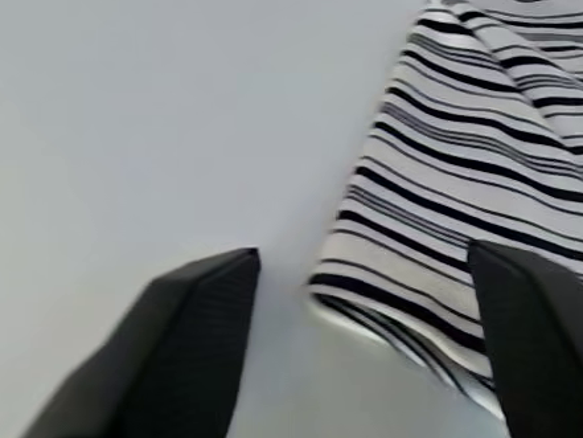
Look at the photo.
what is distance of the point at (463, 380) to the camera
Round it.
9 centimetres
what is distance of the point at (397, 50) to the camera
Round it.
16 centimetres
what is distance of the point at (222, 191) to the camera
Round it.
12 centimetres
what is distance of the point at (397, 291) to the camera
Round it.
10 centimetres
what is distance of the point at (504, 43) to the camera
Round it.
16 centimetres
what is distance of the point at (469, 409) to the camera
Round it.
9 centimetres
